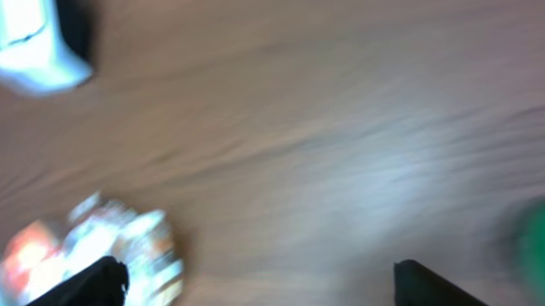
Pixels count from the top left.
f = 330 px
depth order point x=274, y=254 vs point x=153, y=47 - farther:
Point x=153, y=47
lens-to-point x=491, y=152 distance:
23.6 cm
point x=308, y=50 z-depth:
30.2 cm
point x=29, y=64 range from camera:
35.8 cm
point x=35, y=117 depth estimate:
41.4 cm
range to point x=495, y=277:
22.1 cm
